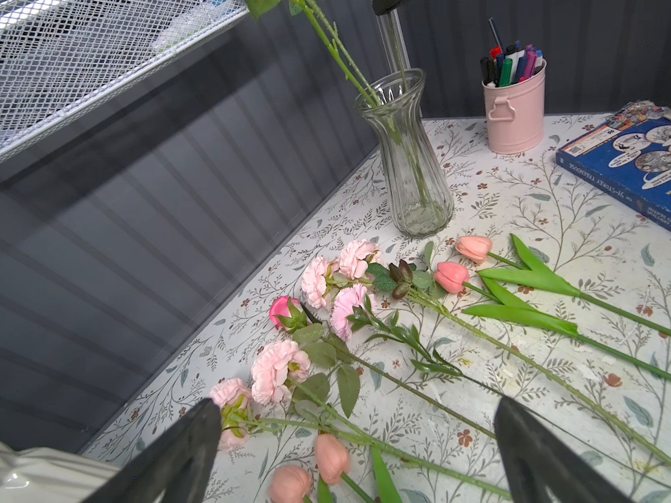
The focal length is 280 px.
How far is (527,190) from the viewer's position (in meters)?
0.423

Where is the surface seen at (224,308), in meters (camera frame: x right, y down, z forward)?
(-0.216, 0.106, 0.575)

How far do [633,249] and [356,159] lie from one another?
578 mm

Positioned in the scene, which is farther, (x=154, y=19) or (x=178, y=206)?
(x=178, y=206)

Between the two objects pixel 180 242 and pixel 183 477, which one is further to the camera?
pixel 180 242

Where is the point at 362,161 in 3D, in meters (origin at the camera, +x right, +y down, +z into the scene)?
(0.073, -0.224, 0.744)

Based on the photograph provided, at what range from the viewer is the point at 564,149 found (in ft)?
1.344

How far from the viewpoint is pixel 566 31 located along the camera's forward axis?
466 millimetres

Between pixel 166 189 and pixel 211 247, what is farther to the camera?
pixel 211 247

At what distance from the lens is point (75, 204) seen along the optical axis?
0.446 m

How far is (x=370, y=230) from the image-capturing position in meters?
0.532

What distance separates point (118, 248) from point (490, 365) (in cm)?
57.2

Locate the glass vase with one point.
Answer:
(409, 166)

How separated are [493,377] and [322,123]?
1.909 feet

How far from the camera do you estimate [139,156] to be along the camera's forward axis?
0.476 m

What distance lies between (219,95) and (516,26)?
56.6cm

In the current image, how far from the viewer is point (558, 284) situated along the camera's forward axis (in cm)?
30.6

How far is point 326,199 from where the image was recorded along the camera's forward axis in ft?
2.236
